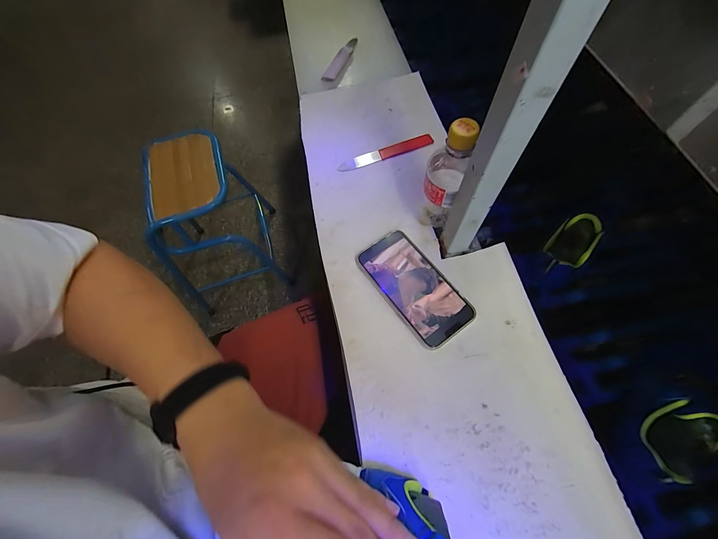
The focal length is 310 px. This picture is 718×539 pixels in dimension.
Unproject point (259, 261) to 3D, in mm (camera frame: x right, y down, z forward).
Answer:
(-408, -31, 1254)

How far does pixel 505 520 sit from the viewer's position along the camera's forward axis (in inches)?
12.14

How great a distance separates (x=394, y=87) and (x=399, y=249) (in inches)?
14.06

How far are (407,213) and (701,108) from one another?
0.303 metres

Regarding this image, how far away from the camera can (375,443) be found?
0.338 m

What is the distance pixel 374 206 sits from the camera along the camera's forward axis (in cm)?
47.6

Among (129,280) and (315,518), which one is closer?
(315,518)

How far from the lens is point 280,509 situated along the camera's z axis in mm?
184

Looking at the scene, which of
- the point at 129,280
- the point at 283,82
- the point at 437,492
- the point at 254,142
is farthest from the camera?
the point at 283,82

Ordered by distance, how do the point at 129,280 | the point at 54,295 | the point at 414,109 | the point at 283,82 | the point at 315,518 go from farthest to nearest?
the point at 283,82
the point at 414,109
the point at 129,280
the point at 54,295
the point at 315,518

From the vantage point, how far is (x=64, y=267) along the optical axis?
24.8 cm

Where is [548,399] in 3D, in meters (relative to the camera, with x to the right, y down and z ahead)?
(0.217, 0.149, 0.350)

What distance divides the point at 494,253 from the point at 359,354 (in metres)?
0.227

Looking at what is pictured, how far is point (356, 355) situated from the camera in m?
0.384

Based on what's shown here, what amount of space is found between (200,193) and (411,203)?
81.6 centimetres

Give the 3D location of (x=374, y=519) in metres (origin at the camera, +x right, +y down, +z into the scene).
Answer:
(0.011, 0.171, 0.210)

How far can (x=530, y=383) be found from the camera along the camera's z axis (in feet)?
1.176

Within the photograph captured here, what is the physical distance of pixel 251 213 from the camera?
54.92 inches

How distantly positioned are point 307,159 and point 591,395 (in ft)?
1.791

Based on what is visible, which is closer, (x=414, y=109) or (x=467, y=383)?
(x=467, y=383)

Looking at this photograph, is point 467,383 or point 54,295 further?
point 467,383

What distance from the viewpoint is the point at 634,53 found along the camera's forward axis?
251mm

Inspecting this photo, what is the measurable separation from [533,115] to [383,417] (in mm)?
327
